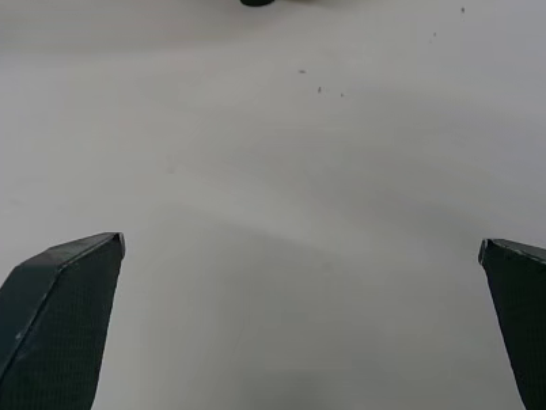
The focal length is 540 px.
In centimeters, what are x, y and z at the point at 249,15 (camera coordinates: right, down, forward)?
(-1.2, -9.5, 27.0)

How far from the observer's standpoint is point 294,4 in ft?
0.903

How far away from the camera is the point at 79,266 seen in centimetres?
7.9

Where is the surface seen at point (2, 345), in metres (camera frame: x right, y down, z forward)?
(-0.031, 0.016, 0.061)

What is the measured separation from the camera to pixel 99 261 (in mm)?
89

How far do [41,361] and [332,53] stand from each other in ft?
0.704

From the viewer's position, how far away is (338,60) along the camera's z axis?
24.7 cm

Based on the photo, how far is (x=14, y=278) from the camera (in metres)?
0.071

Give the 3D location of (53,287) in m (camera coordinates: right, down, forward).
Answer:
(-0.029, 0.011, 0.070)

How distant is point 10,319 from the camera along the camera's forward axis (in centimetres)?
6.4

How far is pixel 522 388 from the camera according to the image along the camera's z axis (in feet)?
0.282

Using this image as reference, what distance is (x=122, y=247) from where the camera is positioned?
10.6cm

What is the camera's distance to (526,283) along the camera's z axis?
0.087 meters
